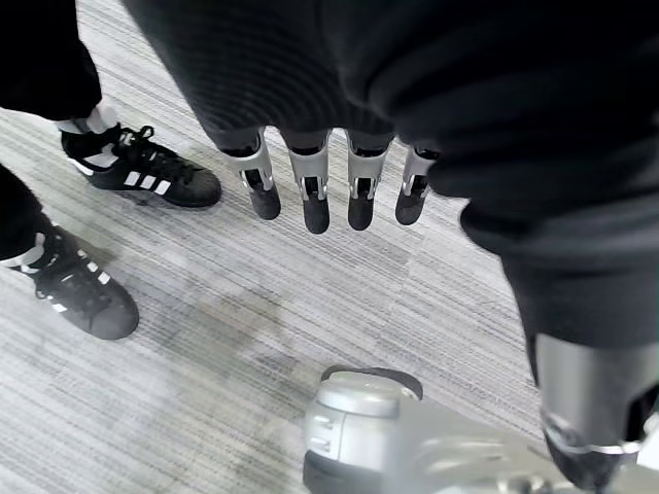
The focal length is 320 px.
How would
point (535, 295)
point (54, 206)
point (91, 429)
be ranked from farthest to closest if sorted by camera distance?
point (54, 206) → point (91, 429) → point (535, 295)

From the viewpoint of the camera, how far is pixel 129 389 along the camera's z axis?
484 mm

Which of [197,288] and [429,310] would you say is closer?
[197,288]

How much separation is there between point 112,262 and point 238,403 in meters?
0.30

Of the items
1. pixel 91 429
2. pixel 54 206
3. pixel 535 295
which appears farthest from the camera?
pixel 54 206

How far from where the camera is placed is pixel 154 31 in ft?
0.21

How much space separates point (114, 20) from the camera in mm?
631

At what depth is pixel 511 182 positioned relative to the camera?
2.15 inches

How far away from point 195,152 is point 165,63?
591 mm

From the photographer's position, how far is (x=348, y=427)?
216 mm

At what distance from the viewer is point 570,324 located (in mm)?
62

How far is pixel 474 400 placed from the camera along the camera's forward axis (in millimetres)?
549

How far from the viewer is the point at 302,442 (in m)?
0.50

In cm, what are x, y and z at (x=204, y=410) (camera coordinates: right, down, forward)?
(-20.0, 21.9, 49.1)

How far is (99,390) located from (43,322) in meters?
0.14

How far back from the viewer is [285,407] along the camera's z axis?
0.51 m

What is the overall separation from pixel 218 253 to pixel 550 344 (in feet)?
1.79

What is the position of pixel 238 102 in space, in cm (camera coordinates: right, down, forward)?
(-2.4, -4.0, 7.9)

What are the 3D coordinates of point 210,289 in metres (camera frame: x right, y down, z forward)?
(-0.209, 0.040, 0.536)

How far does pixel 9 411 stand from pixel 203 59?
63.6cm

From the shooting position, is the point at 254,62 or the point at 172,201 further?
the point at 172,201

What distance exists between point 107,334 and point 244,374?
0.680ft
